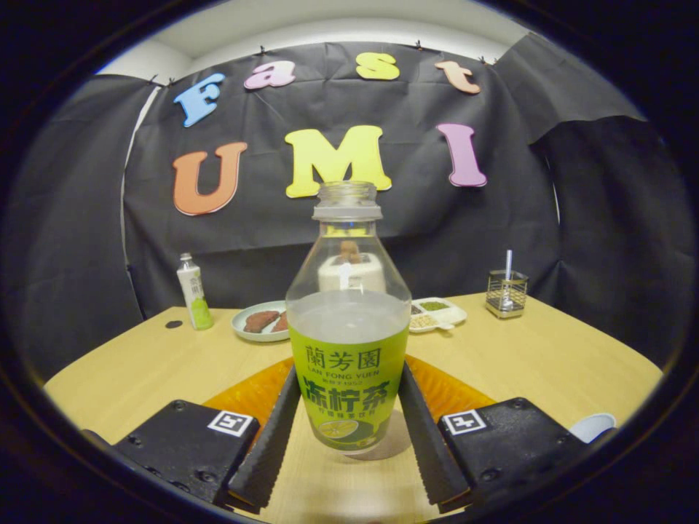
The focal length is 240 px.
Q: Any divided tray in view? Answer yes or no.
A: Yes
Q: Which one is less deep in the scene, the point at 298,330 or the plate at 266,337?
A: point at 298,330
